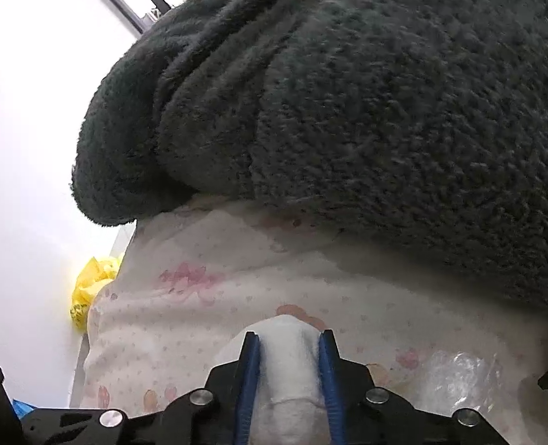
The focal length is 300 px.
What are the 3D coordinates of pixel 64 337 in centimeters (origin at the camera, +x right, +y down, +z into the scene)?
(-81.8, 40.8, 90.8)

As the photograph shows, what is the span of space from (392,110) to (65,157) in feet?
4.807

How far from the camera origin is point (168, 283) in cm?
22.7

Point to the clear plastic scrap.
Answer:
(458, 371)

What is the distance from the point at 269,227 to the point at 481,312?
0.148 m

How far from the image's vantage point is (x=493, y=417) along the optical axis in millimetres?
78

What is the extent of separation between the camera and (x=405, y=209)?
10.6 centimetres

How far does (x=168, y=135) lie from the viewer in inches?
8.39

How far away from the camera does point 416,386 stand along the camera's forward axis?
10.4 centimetres

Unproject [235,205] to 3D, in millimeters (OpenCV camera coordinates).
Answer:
(-32, -14, 249)

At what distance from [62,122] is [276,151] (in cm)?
149.6

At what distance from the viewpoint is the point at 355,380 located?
0.083m

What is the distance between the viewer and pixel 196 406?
0.227ft

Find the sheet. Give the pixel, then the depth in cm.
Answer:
(201, 313), 18.4 cm

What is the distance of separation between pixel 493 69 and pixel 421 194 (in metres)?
0.050

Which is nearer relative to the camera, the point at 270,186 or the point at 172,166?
the point at 270,186

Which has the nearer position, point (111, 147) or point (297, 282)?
point (297, 282)

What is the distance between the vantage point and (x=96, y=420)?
0.059 metres

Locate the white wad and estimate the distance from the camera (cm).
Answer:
(290, 387), 9.5 cm

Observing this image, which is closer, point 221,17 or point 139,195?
point 221,17
